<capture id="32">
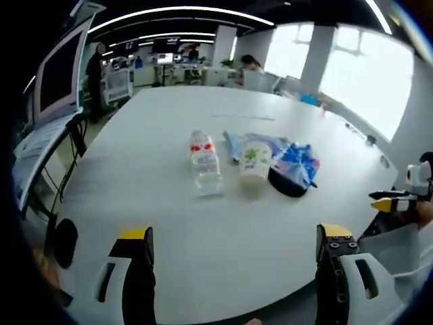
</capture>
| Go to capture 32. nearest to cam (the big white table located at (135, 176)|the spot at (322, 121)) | the big white table located at (135, 176) |
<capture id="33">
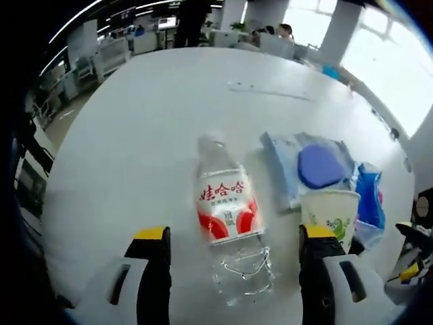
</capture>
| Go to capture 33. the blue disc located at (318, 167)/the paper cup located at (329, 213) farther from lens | the blue disc |
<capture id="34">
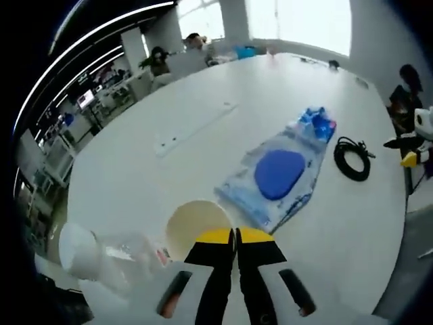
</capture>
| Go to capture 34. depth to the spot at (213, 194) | 9.3 inches |
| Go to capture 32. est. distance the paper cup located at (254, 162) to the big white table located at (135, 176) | 9.7 inches |
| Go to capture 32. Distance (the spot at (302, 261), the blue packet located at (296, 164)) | 7.3 inches |
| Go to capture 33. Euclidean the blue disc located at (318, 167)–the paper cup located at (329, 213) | 4.6 inches |
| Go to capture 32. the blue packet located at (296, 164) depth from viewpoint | 10.5 inches |
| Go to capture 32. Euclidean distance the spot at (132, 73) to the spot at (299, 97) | 189.2 inches |
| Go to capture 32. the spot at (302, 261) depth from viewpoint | 7.1 inches |
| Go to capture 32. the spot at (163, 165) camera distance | 11.6 inches |
